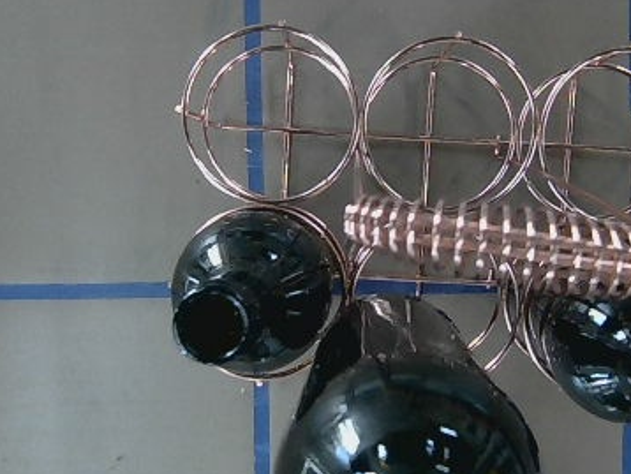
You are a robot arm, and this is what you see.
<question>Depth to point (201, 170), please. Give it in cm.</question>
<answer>Approximately 50.9 centimeters.</answer>
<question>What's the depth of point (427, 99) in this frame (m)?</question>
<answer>Approximately 0.502 meters.</answer>
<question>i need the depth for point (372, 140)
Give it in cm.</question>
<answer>Approximately 50.6 centimeters.</answer>
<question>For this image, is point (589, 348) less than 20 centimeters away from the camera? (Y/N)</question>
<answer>N.</answer>
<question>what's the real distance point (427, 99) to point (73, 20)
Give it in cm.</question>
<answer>Approximately 22.3 centimeters.</answer>
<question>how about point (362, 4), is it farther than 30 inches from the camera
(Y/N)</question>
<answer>N.</answer>
